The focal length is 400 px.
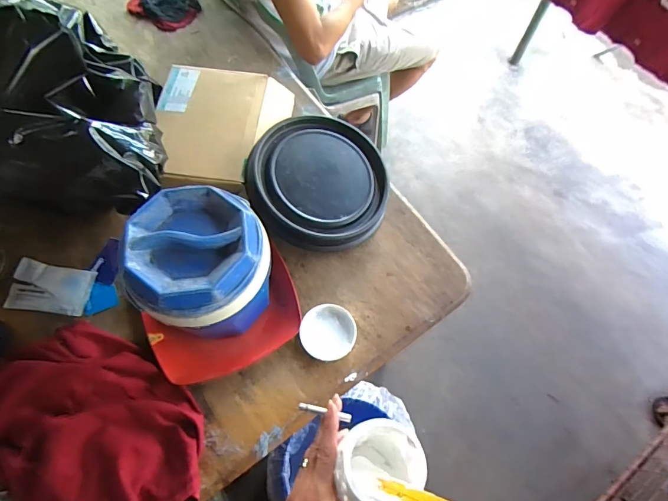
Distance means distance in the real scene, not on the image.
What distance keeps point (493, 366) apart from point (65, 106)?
1323 mm

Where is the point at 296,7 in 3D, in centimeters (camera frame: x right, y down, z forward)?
(-8.5, -55.1, 90.7)

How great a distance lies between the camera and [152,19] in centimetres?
95.6

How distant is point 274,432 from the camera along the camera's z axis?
0.617 m

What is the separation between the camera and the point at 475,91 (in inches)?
71.52

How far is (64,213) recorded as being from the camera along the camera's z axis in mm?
670

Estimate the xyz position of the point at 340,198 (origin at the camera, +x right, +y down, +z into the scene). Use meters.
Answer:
(0.011, -0.093, 0.721)

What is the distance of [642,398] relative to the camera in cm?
131.6

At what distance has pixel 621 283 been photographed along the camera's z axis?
1.448 metres

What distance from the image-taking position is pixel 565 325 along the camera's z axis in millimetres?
1405

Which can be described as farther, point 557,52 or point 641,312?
point 557,52

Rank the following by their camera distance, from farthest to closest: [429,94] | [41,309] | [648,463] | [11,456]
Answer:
[429,94]
[648,463]
[41,309]
[11,456]

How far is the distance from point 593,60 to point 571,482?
71.72 inches

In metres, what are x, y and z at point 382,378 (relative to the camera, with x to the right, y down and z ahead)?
(0.156, 0.411, 1.280)

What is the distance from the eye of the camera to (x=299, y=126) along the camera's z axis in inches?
29.66

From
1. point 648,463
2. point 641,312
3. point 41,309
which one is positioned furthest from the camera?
point 641,312

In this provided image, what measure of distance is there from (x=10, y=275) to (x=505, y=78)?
1970mm

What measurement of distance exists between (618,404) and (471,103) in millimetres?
1293

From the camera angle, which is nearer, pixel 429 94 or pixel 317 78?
pixel 317 78

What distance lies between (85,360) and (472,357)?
3.660 ft

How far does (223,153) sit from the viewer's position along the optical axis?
2.433ft

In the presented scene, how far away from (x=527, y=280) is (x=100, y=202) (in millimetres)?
1366

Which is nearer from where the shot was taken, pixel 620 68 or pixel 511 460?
pixel 511 460
